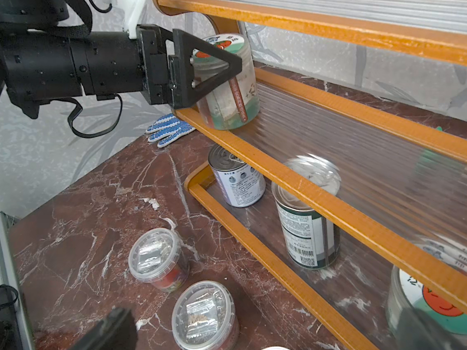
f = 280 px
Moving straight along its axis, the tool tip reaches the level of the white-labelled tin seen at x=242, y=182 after 0.302 m.
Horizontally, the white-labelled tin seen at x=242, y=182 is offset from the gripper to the left.
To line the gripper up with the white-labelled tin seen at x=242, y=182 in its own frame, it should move 0.037 m to the left and 0.127 m down.
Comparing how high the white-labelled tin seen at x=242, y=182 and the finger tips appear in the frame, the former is higher.
